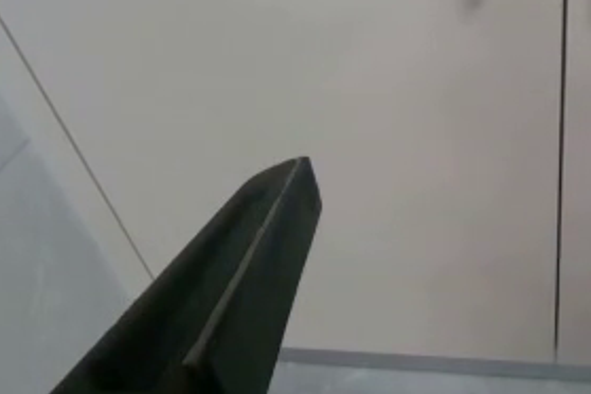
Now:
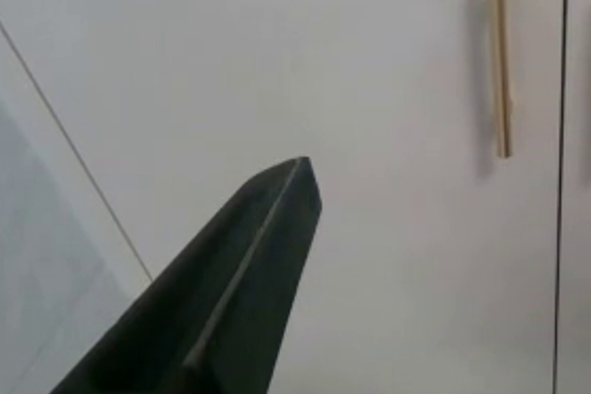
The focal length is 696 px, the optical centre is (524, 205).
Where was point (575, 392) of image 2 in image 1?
[580, 311]
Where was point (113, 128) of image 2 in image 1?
out of view
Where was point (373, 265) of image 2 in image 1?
[345, 141]
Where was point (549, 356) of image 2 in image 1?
[551, 263]
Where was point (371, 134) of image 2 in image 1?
out of view
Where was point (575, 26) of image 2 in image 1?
out of view
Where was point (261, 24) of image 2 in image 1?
out of view
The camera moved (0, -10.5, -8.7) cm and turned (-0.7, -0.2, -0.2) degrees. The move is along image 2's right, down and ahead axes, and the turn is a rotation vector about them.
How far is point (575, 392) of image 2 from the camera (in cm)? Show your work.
Match in image 1: (580, 311)
Lens distortion: small
Without the rotation = (580, 311) rotated by (0.7, 0.2, 0.2) degrees = (582, 303)
Parallax in y = 303 - 392 = -89 px
Pixels from centre = 303 - 205 = 98 px
Depth = (focal length * move down - pixels from centre * move ahead) / parallax = (696 * (-10.5) - 98 * (-8.7)) / (-89) = (-7308 - (-852.6)) / (-89) = -6455.4 / (-89) = 72.5 cm
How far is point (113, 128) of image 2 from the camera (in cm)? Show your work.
Match in image 1: out of view, so can't triangulate
Depth by eye ~ 50.9 cm
